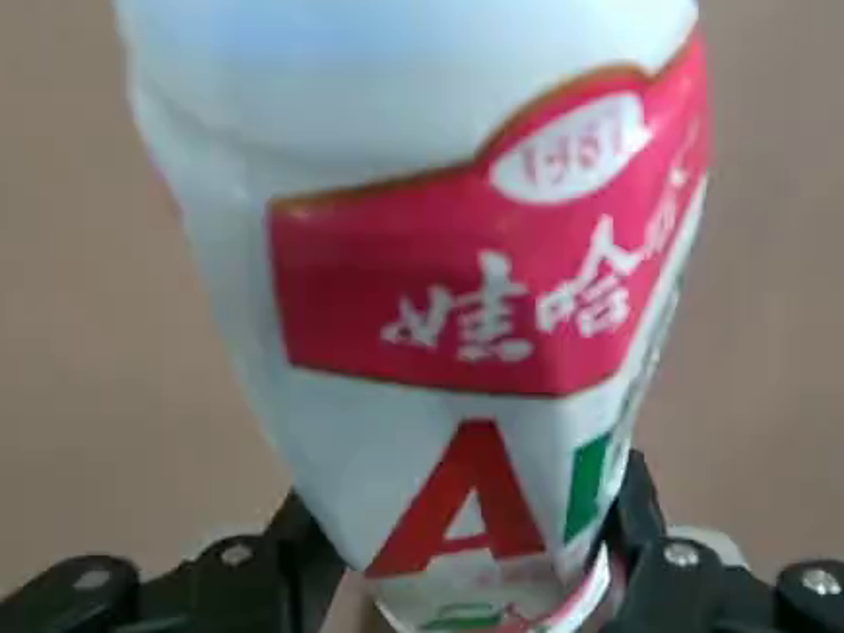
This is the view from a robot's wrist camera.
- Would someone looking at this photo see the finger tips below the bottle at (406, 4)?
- yes
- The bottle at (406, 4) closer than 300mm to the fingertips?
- yes
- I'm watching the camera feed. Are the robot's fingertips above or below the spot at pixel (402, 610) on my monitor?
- above
